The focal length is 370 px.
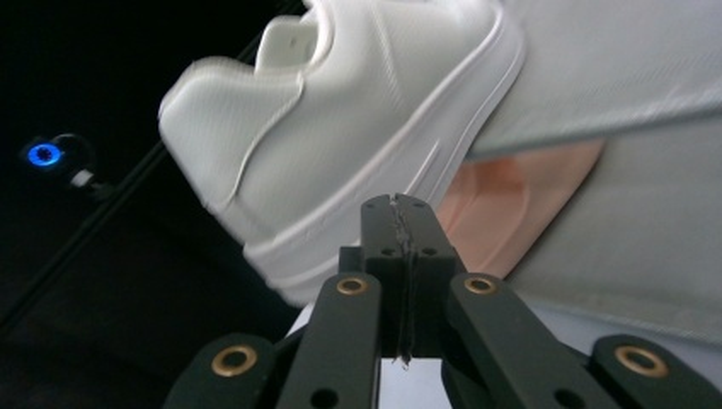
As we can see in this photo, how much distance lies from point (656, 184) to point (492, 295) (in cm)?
32.4

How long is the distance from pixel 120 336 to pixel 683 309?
1283 mm

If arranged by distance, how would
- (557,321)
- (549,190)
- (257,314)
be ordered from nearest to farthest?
(557,321), (549,190), (257,314)

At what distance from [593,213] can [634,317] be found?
105mm

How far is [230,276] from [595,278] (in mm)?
1197

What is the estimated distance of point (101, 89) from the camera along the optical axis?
103.8 centimetres

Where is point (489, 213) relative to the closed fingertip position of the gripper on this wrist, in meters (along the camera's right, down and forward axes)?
(0.128, 0.001, 0.275)

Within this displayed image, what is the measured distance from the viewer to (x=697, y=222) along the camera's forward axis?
0.264 m

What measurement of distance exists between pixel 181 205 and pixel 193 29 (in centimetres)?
56.4

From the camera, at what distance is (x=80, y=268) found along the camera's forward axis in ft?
3.368

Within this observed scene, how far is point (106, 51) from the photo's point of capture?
1.043 meters

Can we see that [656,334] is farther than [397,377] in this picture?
No

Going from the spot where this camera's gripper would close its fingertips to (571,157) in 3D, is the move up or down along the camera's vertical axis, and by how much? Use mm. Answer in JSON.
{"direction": "up", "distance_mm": 54}

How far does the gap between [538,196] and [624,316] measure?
0.123 meters

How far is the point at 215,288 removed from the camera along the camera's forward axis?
1.256 m

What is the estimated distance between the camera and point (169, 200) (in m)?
1.164

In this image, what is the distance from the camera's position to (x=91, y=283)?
1041 millimetres

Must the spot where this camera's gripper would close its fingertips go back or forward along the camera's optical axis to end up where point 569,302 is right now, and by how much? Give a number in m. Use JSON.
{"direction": "forward", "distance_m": 0.183}

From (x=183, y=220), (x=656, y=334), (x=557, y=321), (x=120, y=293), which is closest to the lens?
(x=656, y=334)

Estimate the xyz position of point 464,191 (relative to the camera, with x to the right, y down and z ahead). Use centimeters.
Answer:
(12.7, -1.7, 44.8)

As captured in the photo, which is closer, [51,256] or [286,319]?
[51,256]

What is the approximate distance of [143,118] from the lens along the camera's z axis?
109.8 cm

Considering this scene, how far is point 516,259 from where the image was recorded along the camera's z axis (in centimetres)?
34.6

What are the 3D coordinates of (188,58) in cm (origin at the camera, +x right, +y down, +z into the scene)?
(-54.4, -46.5, 116.7)

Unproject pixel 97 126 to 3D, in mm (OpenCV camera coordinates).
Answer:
(-739, -221, 1036)

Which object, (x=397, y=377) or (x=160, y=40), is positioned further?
(x=160, y=40)

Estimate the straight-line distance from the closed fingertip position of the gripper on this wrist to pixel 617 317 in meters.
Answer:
0.242
